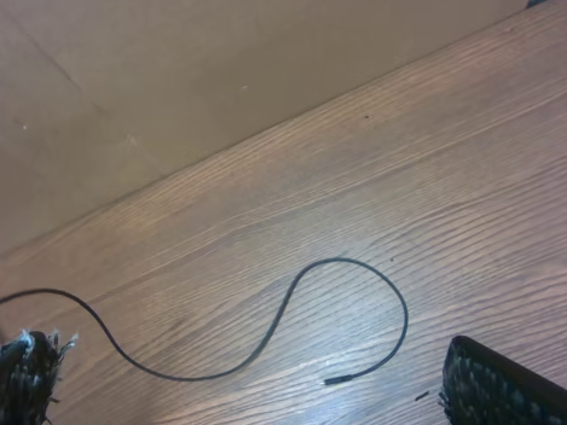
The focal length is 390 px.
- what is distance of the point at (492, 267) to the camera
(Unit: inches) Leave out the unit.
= 20.5
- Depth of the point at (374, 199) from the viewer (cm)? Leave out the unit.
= 59.2
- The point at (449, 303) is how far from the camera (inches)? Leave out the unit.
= 20.3
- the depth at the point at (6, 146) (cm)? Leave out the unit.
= 51.9
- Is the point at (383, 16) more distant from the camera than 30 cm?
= Yes.
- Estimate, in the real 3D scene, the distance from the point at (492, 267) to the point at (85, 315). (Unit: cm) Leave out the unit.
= 61.1
